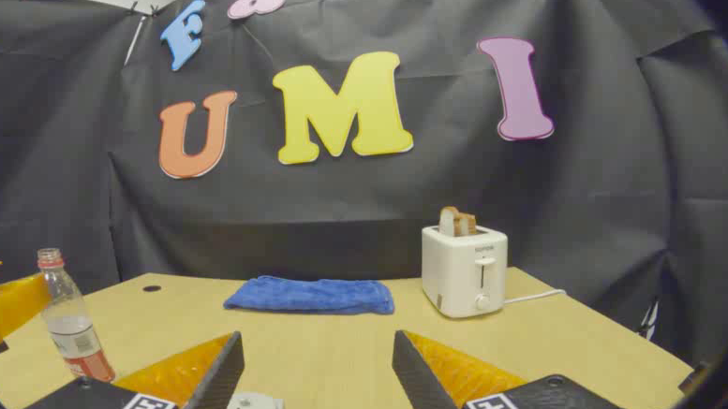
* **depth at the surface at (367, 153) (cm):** 72.8
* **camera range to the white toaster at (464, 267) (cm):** 48.0
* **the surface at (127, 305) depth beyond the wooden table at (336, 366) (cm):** 14.0
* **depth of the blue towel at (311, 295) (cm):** 60.9
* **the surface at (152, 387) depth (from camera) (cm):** 6.7
